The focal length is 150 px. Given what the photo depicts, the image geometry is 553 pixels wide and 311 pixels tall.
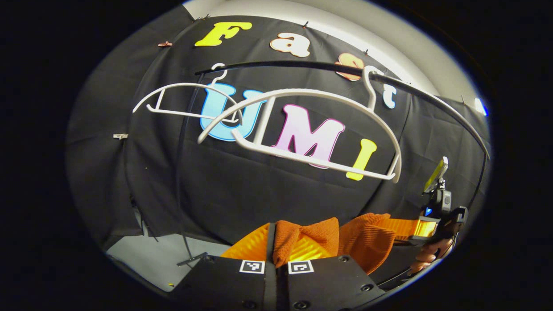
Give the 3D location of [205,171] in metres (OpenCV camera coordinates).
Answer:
(-0.381, 0.096, 0.692)

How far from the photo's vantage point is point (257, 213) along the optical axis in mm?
775

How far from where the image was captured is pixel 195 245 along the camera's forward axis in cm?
81.1

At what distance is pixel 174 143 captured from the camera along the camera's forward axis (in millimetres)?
632

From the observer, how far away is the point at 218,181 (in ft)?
2.338

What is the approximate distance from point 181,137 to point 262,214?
0.639 m

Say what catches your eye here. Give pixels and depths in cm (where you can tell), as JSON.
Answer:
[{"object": "black rail", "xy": [304, 64], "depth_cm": 20.1}, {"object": "bare white hanger", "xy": [304, 155]}, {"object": "orange knitted garment", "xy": [313, 238]}]

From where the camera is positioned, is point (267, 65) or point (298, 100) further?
point (298, 100)

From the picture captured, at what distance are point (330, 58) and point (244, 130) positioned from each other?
2.366 ft

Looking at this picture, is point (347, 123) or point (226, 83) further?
point (347, 123)

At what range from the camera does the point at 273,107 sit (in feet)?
2.190

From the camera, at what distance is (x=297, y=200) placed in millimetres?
767

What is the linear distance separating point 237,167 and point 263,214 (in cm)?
35.4

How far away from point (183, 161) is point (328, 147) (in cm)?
79.7

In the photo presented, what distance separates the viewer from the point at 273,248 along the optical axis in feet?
0.277

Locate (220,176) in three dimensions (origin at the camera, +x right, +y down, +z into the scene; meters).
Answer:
(-0.295, 0.128, 0.707)

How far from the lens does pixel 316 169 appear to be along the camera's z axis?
0.737 m

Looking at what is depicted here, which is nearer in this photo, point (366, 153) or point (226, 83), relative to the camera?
point (226, 83)
